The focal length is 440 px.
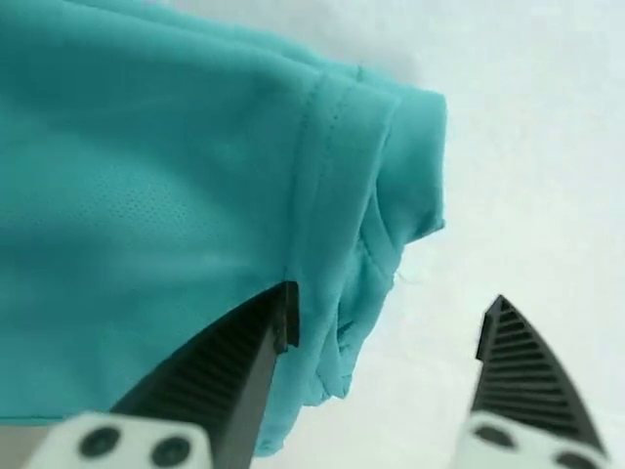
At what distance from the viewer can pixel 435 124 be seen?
131 millimetres

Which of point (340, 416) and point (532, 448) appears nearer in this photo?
point (532, 448)

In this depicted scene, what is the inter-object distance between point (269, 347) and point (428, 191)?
0.066m

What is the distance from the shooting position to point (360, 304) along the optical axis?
15.1cm

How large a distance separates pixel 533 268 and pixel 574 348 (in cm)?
4.0

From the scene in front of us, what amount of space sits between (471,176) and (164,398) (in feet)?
0.367

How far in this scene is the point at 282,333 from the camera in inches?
4.75

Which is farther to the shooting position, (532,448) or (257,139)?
(257,139)

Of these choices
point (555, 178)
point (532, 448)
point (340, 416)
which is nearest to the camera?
point (532, 448)

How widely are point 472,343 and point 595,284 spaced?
0.048 m

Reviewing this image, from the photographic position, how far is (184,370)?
9.2 centimetres

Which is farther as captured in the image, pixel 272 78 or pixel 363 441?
pixel 363 441

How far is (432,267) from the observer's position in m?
0.158

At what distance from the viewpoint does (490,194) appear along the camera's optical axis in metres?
0.147

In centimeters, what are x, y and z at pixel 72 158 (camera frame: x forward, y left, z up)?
(12.7, 7.2, 2.2)

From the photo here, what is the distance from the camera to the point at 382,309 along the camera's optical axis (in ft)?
0.541

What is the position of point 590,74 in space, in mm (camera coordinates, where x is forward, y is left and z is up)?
(133, -81, 48)

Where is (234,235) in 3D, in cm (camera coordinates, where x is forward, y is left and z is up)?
(13.8, 2.7, 0.0)

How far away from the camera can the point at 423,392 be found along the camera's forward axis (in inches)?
7.06

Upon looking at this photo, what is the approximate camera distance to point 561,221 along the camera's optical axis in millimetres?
150

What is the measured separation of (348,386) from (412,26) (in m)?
0.130

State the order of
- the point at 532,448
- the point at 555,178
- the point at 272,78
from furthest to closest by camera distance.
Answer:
the point at 555,178
the point at 272,78
the point at 532,448
